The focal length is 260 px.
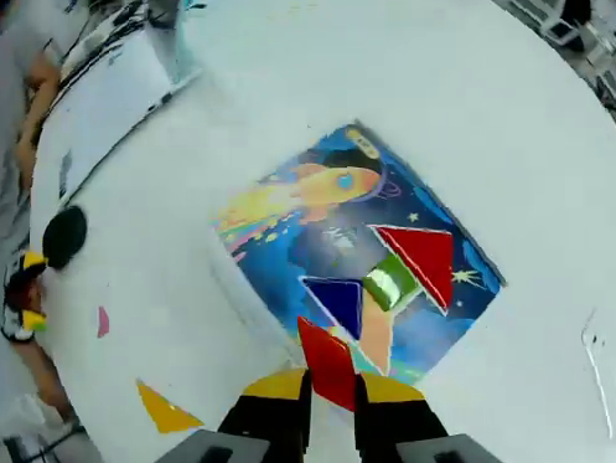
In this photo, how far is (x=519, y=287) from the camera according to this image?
0.626ft

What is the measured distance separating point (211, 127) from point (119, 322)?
229mm

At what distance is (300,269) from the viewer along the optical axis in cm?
18.6

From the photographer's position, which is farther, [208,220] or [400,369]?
[208,220]

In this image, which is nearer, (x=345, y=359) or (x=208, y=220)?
(x=345, y=359)

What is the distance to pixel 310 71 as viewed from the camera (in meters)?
0.282

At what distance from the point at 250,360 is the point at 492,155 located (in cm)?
32.6

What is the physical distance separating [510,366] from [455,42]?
1.601 feet

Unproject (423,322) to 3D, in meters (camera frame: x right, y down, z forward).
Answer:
(0.082, 0.064, 0.166)

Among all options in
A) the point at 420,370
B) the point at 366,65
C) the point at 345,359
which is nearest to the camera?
the point at 345,359

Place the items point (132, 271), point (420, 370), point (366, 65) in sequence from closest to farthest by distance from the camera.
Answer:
1. point (420, 370)
2. point (132, 271)
3. point (366, 65)

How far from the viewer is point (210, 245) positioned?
221mm

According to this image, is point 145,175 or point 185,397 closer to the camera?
point 185,397

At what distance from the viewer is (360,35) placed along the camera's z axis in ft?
1.020

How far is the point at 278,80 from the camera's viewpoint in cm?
28.0

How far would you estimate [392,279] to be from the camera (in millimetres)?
177

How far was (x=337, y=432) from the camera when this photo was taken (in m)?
0.167

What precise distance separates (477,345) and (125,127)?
462 mm

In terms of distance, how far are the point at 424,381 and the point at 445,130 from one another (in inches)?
10.09

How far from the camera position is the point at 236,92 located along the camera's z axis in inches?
10.94

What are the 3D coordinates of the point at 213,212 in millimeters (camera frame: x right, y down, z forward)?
(-87, -18, 230)

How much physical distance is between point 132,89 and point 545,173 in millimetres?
588

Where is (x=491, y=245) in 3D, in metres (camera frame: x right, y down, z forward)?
(0.175, 0.010, 0.206)
